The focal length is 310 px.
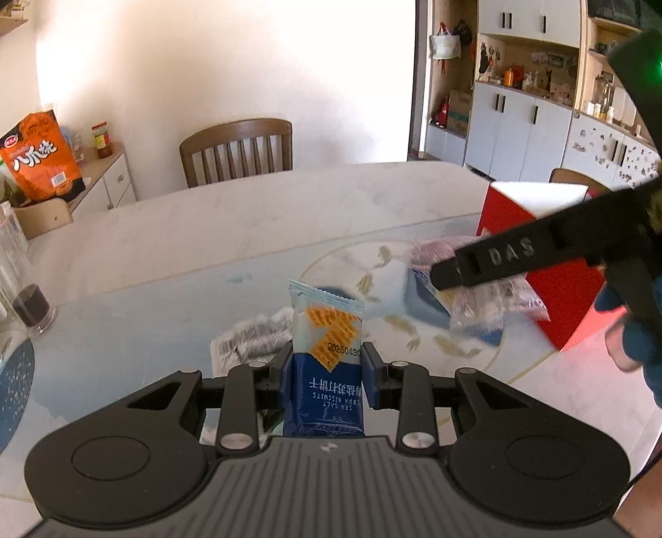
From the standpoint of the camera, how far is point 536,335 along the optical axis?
294mm

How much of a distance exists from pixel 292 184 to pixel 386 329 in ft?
1.294

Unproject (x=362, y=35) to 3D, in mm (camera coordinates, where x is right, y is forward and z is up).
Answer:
(145, 1007, 1004)

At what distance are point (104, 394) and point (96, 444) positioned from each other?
266mm

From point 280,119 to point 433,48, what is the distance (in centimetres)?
234.7

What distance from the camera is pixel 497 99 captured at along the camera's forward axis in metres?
1.902

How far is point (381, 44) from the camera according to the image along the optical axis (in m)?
1.052

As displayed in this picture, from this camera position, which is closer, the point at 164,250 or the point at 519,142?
the point at 164,250

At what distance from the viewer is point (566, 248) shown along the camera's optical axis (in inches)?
3.29

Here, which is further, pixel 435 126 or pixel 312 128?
pixel 435 126

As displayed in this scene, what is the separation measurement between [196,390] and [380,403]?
61mm

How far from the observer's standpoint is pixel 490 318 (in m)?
0.153

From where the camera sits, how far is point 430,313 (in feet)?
1.071

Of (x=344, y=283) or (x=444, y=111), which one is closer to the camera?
(x=344, y=283)

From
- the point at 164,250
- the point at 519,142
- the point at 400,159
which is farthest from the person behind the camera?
the point at 519,142

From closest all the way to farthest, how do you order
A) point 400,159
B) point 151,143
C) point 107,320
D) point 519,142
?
1. point 107,320
2. point 151,143
3. point 400,159
4. point 519,142

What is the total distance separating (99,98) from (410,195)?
3.876ft

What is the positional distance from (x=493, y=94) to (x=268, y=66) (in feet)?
6.323

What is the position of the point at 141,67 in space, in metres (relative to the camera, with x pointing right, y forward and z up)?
(-0.695, 0.801, 0.776)

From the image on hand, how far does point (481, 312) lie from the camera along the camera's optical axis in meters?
0.154

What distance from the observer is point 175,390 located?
8.4 centimetres

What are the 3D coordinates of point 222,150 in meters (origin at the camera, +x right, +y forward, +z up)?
(-0.416, 1.101, 0.490)

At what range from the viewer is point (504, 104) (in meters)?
1.854
